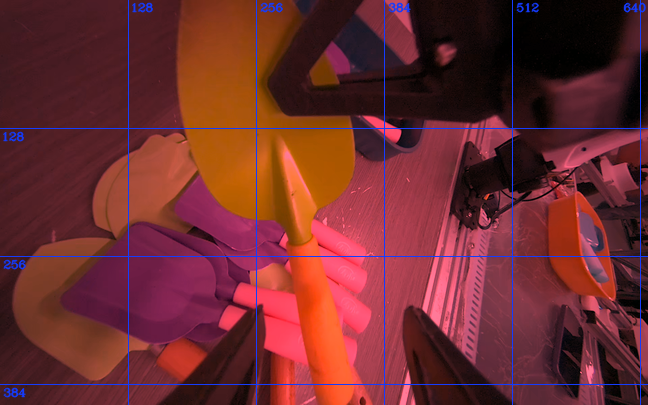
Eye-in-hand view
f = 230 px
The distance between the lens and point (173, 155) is 21.5 centimeters.
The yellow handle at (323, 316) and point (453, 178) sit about 44.3 centimeters from each other.
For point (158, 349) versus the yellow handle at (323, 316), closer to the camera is the yellow handle at (323, 316).
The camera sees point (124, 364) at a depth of 17.6 centimeters.
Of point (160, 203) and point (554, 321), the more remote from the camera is point (554, 321).
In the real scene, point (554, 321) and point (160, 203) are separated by 74.7 centimeters, point to point.
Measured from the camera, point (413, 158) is 42.0 centimeters away.
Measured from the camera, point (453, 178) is 46.5 centimeters away.
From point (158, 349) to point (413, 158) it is 41.7 centimeters.
